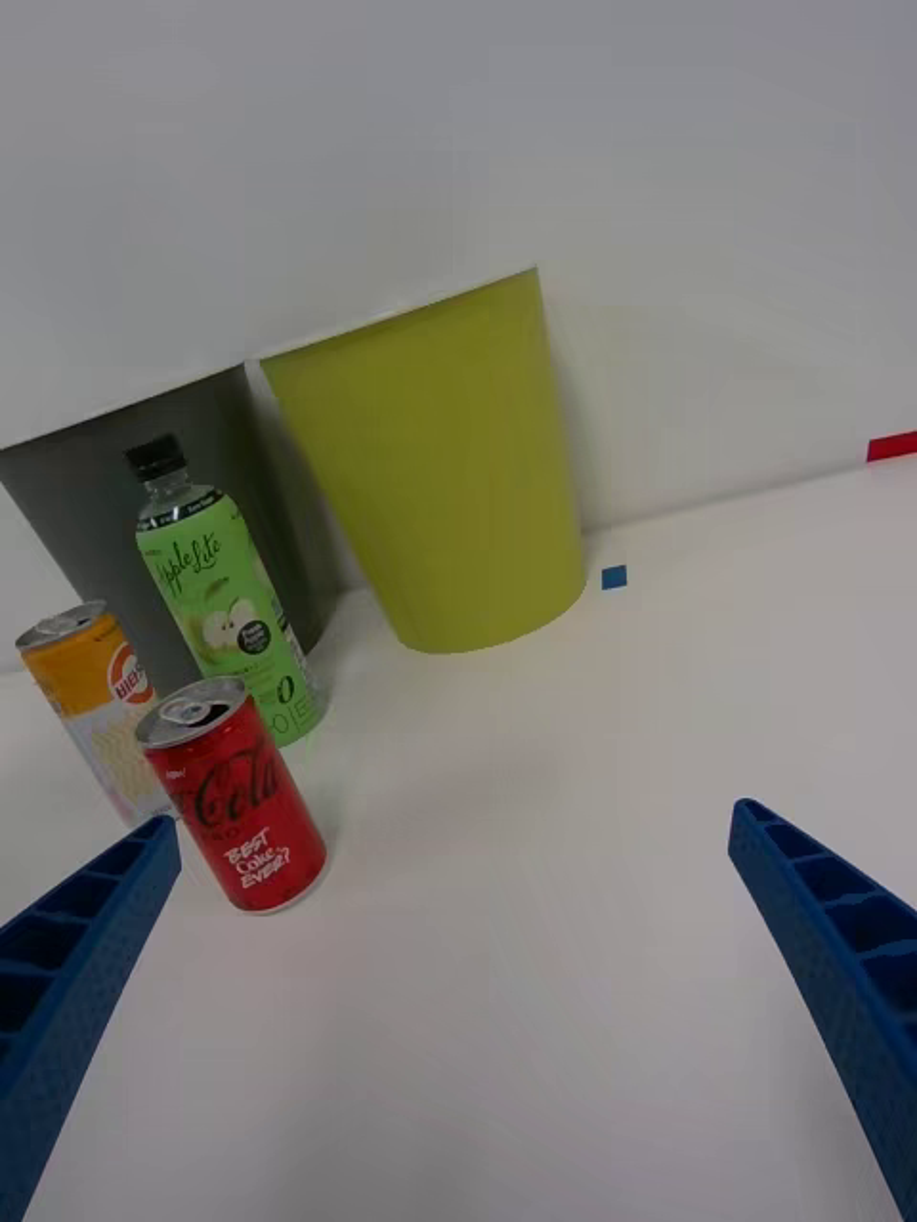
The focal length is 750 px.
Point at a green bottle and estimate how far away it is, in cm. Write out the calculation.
Pixel: (216, 606)
Endpoints: (154, 461), (294, 741)
Size in the image = √((294 − 154)² + (741 − 461)²) = 313 px
True size ≈ 19.4 cm
Distance from the camera = focal length × true size ÷ size in the image = 750 × 19.4 ÷ 313 = 46.5 cm
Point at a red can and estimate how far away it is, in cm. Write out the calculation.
Pixel: (235, 799)
Endpoints: (179, 692), (293, 901)
Size in the image = √((293 − 179)² + (901 − 692)²) = 238 px
True size ≈ 11.2 cm
Distance from the camera = focal length × true size ÷ size in the image = 750 × 11.2 ÷ 238 = 35.3 cm
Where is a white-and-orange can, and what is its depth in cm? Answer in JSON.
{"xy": [86, 703], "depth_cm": 41.1}
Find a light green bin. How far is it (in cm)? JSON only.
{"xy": [442, 466], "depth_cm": 46.8}
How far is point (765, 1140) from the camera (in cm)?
21.2
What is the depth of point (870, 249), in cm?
54.8
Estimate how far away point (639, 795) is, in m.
0.35
